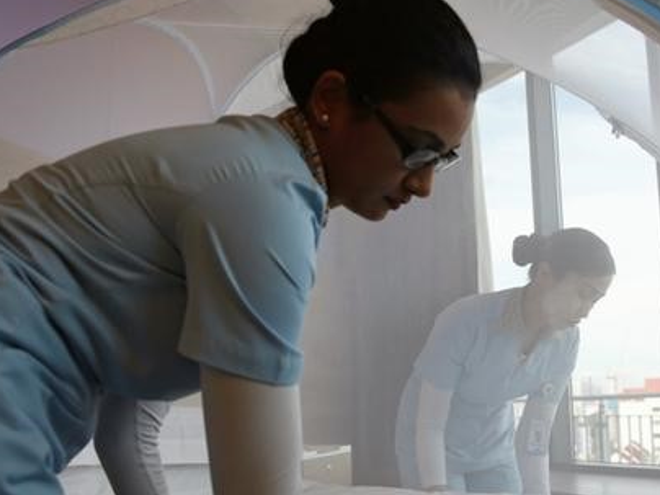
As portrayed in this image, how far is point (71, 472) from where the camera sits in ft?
5.33

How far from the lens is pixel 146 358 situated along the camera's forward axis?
2.17 ft

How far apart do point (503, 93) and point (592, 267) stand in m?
0.42

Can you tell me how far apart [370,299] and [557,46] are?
0.64m

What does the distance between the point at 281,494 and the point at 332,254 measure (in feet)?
3.74

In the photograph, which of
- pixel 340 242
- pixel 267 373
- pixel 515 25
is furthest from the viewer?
pixel 340 242

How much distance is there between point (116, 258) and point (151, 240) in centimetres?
3

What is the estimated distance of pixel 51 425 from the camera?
66 centimetres

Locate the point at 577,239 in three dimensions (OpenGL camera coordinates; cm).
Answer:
(46, 2, -142)

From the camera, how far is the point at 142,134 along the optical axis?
2.26ft

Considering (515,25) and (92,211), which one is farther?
(515,25)

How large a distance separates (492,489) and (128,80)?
1095 mm

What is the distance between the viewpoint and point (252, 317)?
573 mm

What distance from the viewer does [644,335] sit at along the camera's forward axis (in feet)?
4.35

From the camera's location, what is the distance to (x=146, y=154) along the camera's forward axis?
665mm

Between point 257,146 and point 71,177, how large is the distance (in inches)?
6.2

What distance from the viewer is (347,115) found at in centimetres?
71

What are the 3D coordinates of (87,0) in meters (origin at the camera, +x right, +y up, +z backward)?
(-0.71, 0.72, -2.42)

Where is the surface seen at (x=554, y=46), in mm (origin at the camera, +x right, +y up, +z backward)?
(379, 338, -1302)

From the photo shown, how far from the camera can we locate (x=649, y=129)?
1.22 metres

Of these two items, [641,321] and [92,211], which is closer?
[92,211]

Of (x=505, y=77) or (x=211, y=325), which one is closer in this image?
(x=211, y=325)

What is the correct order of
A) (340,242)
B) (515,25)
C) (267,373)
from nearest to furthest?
1. (267,373)
2. (515,25)
3. (340,242)
